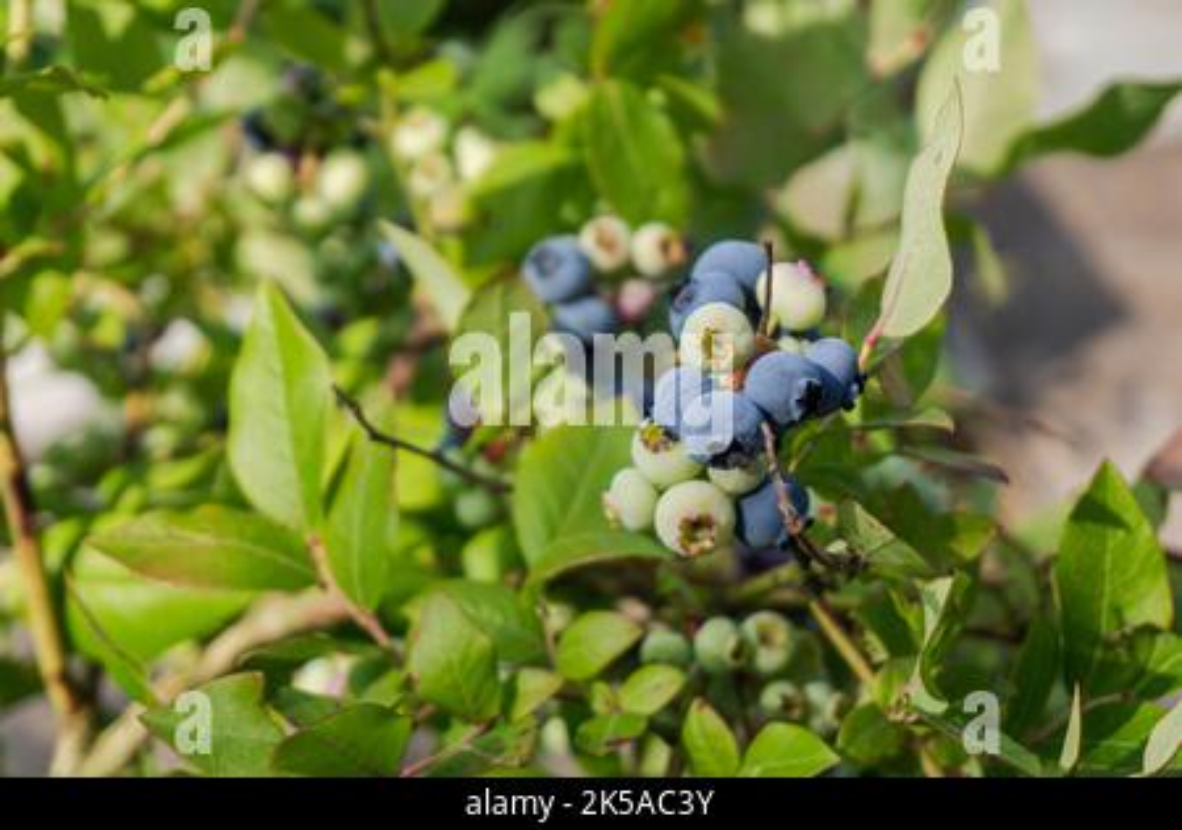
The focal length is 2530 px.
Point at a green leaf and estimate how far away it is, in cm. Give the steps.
Location: (923, 232)
Endpoints: (904, 334), (954, 90)
Apparent size = sqrt((954 - 904)^2 + (334 - 90)^2) = 249 px
Actual size ≈ 4.1 cm
Depth = focal length * actual size / apparent size = 2530 * 4.1 / 249 = 41.7 cm
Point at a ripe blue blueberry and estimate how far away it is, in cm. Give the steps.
Location: (721, 426)
Endpoints: (681, 434), (763, 416)
Apparent size = sqrt((763 - 681)^2 + (434 - 416)^2) = 84 px
Actual size ≈ 1.4 cm
Depth = focal length * actual size / apparent size = 2530 * 1.4 / 84 = 42.2 cm
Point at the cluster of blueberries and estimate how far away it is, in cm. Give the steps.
Location: (734, 405)
Endpoints: (681, 555), (781, 263)
Apparent size = sqrt((781 - 681)^2 + (555 - 263)^2) = 309 px
Actual size ≈ 5.2 cm
Depth = focal length * actual size / apparent size = 2530 * 5.2 / 309 = 42.6 cm
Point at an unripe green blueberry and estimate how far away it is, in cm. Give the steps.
Location: (694, 518)
Endpoints: (657, 510), (734, 526)
Apparent size = sqrt((734 - 657)^2 + (526 - 510)^2) = 79 px
Actual size ≈ 1.3 cm
Depth = focal length * actual size / apparent size = 2530 * 1.3 / 79 = 41.6 cm
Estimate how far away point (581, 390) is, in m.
0.49
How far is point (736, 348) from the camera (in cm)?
41.9
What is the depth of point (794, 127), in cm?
59.8
